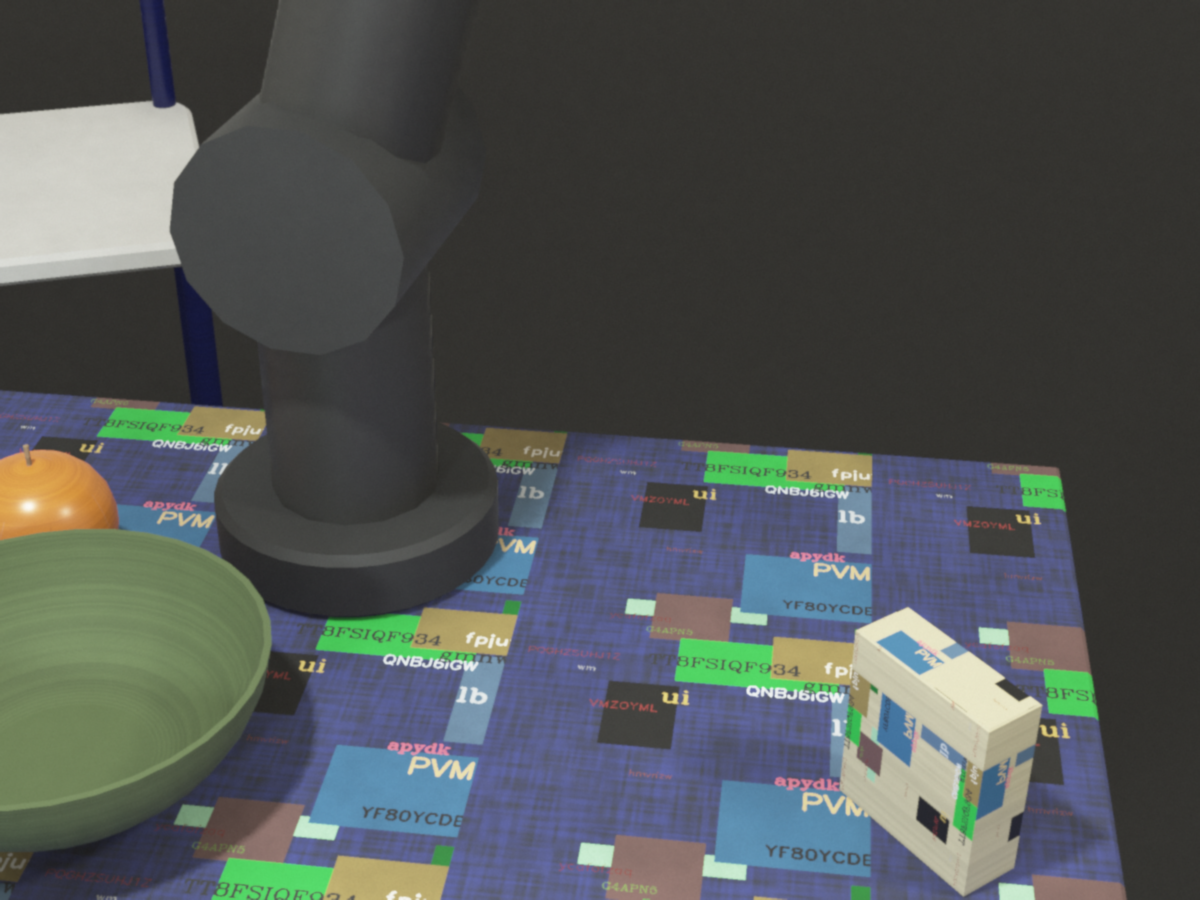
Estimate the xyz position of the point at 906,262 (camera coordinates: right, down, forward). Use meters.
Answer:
(0.489, -0.299, 2.936)

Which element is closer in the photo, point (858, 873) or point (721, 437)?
point (858, 873)

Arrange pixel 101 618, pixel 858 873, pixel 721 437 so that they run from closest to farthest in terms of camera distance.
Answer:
pixel 858 873 → pixel 101 618 → pixel 721 437

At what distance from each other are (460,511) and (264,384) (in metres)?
0.107

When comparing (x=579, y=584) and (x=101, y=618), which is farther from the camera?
(x=579, y=584)

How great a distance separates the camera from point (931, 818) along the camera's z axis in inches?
27.56

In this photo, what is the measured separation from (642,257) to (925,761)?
2292 mm

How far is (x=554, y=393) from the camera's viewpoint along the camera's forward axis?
2.576 meters

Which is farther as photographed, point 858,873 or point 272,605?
point 272,605

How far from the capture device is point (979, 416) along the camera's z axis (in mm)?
2532

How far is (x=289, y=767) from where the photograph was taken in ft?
2.486

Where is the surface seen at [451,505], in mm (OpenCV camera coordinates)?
(-69, 26, 860)

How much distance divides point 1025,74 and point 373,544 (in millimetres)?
3081

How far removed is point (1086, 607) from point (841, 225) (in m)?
1.064

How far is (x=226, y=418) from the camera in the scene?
993 mm

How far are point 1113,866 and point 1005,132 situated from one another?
284.2 centimetres

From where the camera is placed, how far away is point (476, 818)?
73.3 cm

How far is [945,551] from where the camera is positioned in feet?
2.928

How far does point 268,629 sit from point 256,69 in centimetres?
307.2

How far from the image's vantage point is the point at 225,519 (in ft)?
2.799

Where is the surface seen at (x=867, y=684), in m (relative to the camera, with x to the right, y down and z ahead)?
(0.103, 0.090, 0.709)

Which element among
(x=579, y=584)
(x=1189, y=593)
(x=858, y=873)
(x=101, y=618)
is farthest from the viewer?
(x=1189, y=593)

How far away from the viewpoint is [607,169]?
324.1 centimetres
